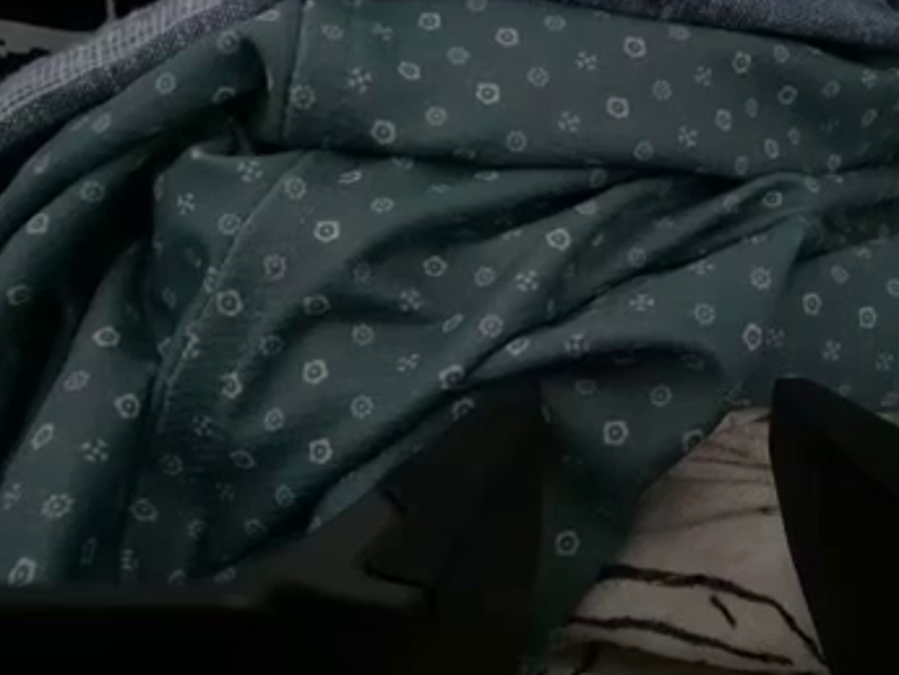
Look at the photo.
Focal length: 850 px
Which way must you shift to be aligned with the teal cloth at pixel x=431, y=191: left or right?
left
Where along the depth axis is the teal cloth at pixel x=431, y=191, counting from the camera? Answer in m.
about 0.113 m
